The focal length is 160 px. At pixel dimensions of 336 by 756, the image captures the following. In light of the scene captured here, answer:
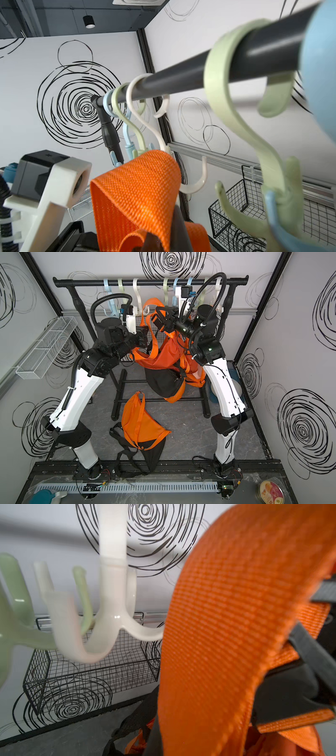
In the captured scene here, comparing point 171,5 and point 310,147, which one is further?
point 171,5

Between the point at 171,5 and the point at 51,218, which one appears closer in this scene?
the point at 51,218

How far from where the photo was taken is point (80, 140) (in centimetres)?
63.1

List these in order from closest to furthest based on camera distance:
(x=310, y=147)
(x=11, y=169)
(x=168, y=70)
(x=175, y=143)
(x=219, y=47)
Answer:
(x=219, y=47)
(x=168, y=70)
(x=11, y=169)
(x=310, y=147)
(x=175, y=143)

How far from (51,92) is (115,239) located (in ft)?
1.985

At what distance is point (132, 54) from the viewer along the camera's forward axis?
28.34 inches

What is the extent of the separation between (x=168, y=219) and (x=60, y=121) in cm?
65.5

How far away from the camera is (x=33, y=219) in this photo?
12.6 centimetres

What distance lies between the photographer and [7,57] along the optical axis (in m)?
0.505

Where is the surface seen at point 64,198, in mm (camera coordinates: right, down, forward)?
(-80, 52, 125)

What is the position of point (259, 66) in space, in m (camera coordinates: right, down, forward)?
(0.036, -0.022, 0.063)

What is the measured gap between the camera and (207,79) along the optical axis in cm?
7.2

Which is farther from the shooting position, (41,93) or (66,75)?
(66,75)

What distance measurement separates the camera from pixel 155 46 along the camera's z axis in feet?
2.266

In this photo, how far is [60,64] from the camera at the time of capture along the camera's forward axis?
1.903 feet

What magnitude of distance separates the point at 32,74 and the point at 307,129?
802 millimetres

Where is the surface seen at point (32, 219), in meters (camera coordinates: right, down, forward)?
(-0.107, 0.068, 0.126)

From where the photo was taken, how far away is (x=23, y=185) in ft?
0.404

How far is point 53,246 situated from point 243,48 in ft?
0.680

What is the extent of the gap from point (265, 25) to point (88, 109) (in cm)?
67.9

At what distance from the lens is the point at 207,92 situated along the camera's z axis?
0.074 metres

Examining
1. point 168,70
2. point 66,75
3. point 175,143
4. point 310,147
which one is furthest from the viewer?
point 175,143

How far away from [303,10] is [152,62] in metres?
0.744
